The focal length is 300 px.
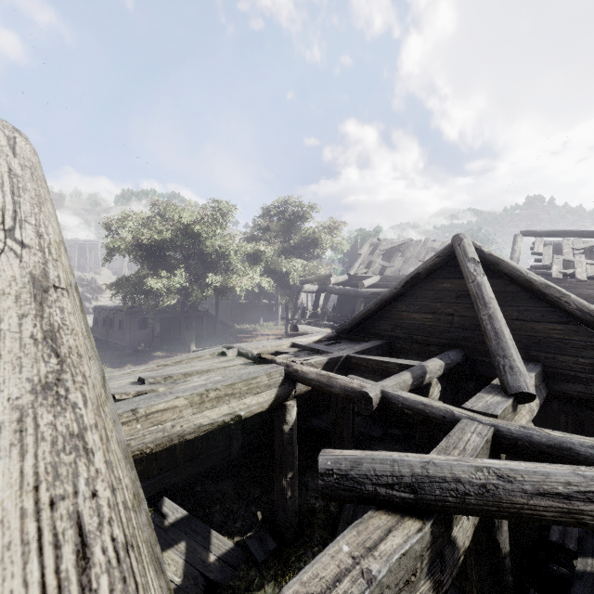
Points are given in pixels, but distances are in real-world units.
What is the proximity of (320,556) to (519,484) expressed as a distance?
1.70 metres

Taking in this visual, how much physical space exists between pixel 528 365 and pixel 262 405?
6178mm

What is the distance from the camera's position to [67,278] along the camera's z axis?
112 cm

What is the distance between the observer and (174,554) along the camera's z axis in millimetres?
6195

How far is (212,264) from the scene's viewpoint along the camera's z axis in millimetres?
21797

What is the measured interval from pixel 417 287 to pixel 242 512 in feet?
26.3

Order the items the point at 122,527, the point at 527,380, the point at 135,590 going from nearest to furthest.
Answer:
the point at 135,590 → the point at 122,527 → the point at 527,380

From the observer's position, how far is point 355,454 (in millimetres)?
2842

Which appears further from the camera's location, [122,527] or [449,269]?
[449,269]

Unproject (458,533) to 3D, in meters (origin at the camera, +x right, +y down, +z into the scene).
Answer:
(1.56, 2.28, 2.87)

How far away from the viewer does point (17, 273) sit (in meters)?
0.93

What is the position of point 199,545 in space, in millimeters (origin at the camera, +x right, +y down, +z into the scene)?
(-2144, 5437, 6504)

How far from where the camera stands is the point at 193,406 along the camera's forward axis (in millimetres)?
5242

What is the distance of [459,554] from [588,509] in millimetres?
1180

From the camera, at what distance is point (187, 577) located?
599 centimetres

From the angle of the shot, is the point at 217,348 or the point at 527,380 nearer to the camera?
the point at 527,380

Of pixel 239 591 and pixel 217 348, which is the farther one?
pixel 217 348

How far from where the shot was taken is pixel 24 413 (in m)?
0.62

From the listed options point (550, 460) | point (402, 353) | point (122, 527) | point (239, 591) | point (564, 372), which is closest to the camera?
point (122, 527)

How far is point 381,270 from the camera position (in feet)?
65.6

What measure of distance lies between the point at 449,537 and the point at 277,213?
85.9 ft

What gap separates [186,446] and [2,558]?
8.74m

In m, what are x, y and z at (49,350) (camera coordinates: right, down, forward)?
(-0.65, 0.14, 0.78)
